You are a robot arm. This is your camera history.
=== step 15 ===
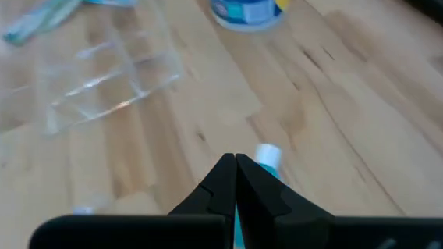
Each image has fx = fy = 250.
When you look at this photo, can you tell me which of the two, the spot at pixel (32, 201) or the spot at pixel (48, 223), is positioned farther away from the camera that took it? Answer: The spot at pixel (32, 201)
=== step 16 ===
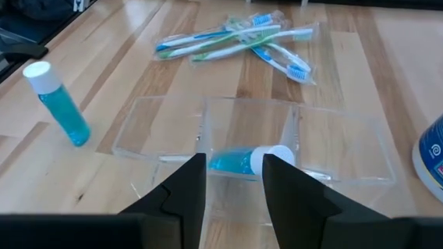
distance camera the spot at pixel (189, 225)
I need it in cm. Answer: 6.9 cm
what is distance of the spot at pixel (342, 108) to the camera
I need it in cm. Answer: 30.7 cm
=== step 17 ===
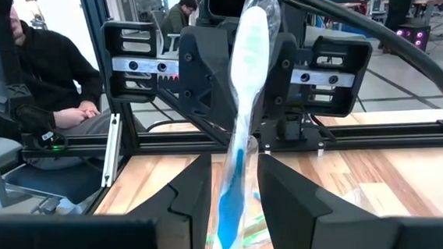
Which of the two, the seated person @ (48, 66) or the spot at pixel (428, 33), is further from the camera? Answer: The spot at pixel (428, 33)
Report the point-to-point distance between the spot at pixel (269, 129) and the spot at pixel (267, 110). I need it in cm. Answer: 42.1 cm
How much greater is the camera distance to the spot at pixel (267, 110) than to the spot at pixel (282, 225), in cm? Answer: 9.7 cm
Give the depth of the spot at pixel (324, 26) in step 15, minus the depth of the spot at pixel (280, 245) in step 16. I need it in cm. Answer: 23.6 cm
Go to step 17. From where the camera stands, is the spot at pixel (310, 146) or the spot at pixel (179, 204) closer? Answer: The spot at pixel (179, 204)
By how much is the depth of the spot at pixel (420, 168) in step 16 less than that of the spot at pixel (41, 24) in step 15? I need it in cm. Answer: 15.6 cm
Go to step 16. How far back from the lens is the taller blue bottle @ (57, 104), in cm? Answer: 22.7 cm
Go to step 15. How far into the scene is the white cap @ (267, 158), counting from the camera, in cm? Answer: 23.9 cm
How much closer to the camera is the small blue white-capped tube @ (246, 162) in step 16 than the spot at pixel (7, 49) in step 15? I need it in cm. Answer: 23.3 cm
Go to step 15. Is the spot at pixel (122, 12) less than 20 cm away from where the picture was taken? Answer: No
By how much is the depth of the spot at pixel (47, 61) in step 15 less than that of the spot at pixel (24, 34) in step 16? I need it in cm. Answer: 66.6 cm
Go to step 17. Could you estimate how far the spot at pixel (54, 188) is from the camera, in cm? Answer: 103.0 cm
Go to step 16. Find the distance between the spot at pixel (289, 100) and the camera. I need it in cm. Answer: 31.4 cm
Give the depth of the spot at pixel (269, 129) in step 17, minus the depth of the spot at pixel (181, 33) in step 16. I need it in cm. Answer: 17.4 cm
